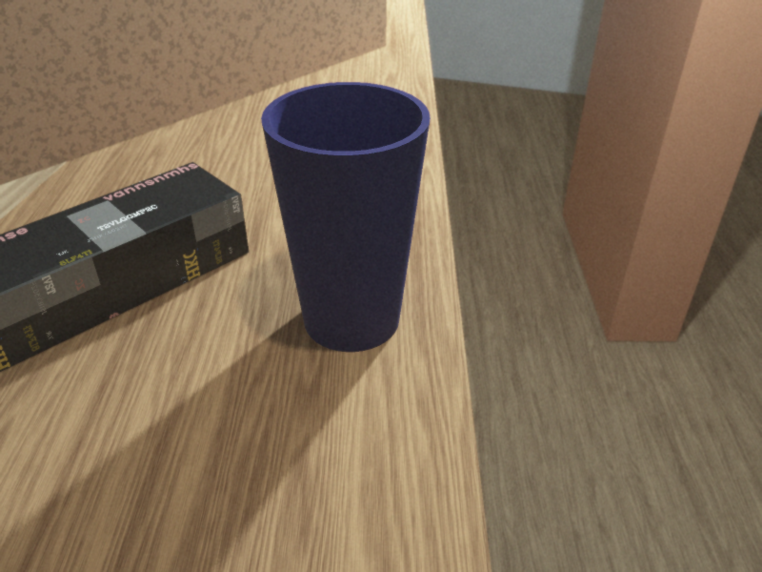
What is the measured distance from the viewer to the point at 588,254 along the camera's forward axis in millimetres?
1853

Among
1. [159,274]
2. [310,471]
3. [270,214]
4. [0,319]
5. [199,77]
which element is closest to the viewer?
[310,471]

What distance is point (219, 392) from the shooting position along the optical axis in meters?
0.299

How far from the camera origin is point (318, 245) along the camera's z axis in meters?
0.277

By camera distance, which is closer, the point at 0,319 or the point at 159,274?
the point at 0,319

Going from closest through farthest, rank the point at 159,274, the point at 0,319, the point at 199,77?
the point at 0,319 → the point at 159,274 → the point at 199,77

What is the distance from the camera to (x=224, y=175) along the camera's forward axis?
1.451ft

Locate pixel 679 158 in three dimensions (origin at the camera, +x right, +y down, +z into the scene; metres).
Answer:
(0.589, -0.251, 1.383)

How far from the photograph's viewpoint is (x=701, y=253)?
5.001 feet

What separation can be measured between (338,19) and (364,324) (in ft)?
1.153

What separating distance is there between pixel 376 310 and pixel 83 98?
0.267 m

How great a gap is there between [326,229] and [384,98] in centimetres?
6.5

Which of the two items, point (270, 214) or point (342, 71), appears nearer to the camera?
point (270, 214)

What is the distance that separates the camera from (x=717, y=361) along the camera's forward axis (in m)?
1.640

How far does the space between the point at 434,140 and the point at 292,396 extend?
9.71 inches

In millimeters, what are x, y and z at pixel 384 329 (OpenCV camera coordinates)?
(2, 20, 316)

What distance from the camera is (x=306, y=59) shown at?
1.847ft

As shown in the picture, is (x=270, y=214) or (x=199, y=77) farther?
(x=199, y=77)

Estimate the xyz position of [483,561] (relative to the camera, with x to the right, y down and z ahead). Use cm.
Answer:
(3.5, 9.4, 23.9)

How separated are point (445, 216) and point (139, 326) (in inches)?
7.05

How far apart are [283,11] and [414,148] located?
321 millimetres

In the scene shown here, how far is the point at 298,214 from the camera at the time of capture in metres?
0.272

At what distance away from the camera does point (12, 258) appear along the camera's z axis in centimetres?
30.9
